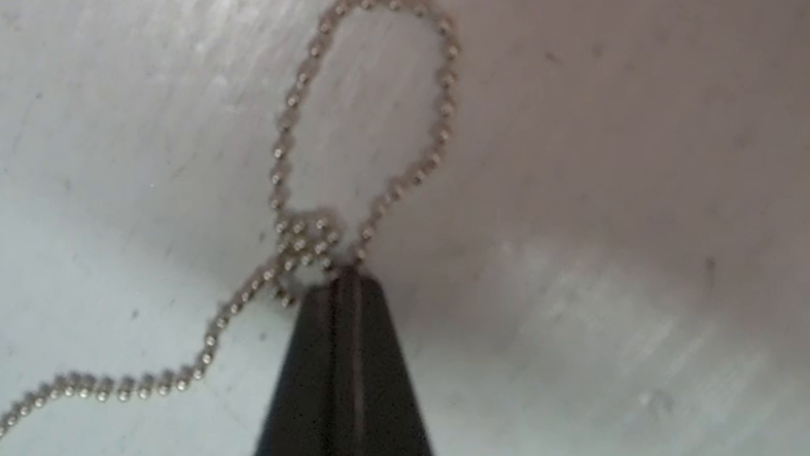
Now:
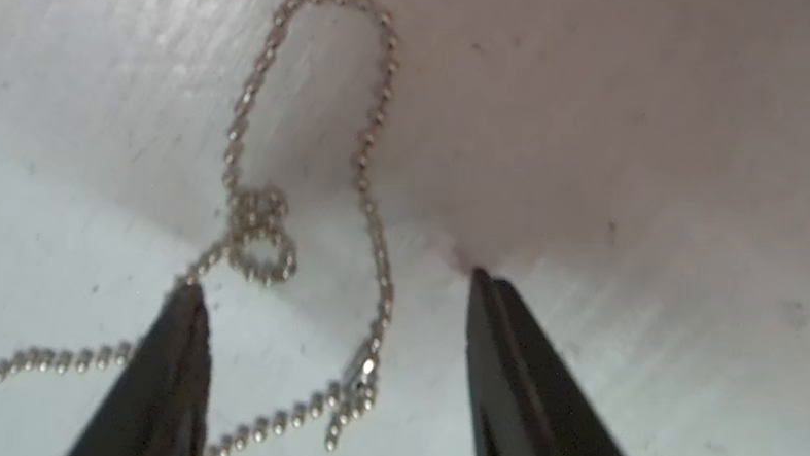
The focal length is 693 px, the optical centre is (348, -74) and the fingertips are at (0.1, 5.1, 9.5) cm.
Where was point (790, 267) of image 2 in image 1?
out of view
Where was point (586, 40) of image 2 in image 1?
[680, 49]
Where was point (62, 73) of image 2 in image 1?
[96, 84]
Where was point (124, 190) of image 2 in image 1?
[163, 210]
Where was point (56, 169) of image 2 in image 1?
[92, 186]
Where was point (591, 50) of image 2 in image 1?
[686, 61]
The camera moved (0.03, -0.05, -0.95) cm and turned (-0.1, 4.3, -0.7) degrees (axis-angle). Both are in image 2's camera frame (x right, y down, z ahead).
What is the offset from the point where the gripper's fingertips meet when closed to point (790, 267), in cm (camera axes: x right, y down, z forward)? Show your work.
In image 1: out of view, so can't triangulate
Depth by eye ≈ 9.8 cm
Right of the camera ≈ 6.3 cm
Down from the camera ≈ 4.5 cm
Offset = (right, down, depth) − fingertips = (6.3, 4.5, 9.8) − (0.1, 5.1, 9.5) = (6.2, -0.6, 0.3) cm
Between the fingers? no
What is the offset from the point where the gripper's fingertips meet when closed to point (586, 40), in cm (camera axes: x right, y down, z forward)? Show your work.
In image 1: (680, 49)
Lens distortion: small
With the camera's turn undone = (680, 49) rotated by (0.1, -4.3, 0.7) degrees = (617, 47)
Disparity in x = 617 − 586 = 31 px
Pixels from centre = 617 − 348 = 269 px
Depth = (focal length × move right − pixels from centre × move ahead) / disparity = (693 × 0.03 − 269 × (-0.95)) / 31 = (20.79 − (-255.55)) / 31 = 276.34 / 31 = 8.9 cm
Right of the camera = (x − centre x) × depth / focal length = (586 − 348) × 8.9 / 693 = 3.1 cm
Down from the camera = (y − centre y) × depth / focal length = (40 − (-74)) × 8.9 / 693 = 1.5 cm
Offset = (right, down, depth) − fingertips = (3.1, 1.5, 8.9) − (0.1, 5.1, 9.5) = (3.0, -3.6, -0.6) cm
Between the fingers? no
